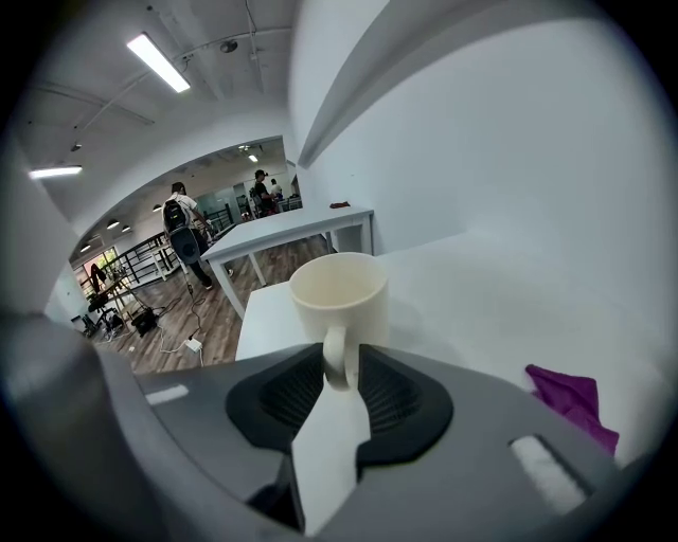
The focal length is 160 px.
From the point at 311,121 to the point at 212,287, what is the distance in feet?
7.74

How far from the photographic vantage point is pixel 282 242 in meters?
0.80

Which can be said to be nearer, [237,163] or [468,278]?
[468,278]

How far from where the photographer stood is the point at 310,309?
0.11 meters

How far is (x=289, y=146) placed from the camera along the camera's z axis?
250.8 cm

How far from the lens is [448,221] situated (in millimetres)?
454

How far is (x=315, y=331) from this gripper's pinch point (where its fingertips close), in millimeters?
15

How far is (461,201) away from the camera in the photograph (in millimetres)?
385

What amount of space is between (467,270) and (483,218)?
0.727ft

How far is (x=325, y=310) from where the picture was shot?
106 mm

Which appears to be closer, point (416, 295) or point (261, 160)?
point (416, 295)

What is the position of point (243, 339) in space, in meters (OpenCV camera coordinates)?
(-0.133, 0.099, 0.186)

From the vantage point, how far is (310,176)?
7.732ft

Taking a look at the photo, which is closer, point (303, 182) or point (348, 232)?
point (348, 232)

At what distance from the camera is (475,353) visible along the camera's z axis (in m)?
0.12

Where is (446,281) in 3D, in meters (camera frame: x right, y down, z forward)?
(0.173, 0.024, 0.234)

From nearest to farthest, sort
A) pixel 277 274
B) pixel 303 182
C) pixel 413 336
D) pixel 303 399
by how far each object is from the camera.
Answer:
pixel 303 399 < pixel 413 336 < pixel 277 274 < pixel 303 182

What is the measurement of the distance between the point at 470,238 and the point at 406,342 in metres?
0.38

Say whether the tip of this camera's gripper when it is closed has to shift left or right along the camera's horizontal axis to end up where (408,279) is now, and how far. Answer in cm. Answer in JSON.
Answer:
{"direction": "right", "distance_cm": 11.9}

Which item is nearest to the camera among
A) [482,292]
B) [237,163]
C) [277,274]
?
[482,292]

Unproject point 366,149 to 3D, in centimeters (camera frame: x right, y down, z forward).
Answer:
(14.0, -65.3, 77.1)

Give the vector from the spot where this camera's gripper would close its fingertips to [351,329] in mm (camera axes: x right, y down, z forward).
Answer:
(14, -9, 1)

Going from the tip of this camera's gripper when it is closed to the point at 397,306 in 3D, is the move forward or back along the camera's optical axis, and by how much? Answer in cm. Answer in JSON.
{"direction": "forward", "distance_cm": 10.0}

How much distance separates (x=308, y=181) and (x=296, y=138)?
2.508ft

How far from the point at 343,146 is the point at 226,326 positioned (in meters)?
1.79

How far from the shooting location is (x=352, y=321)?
10.7 centimetres

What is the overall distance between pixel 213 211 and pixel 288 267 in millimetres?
3267
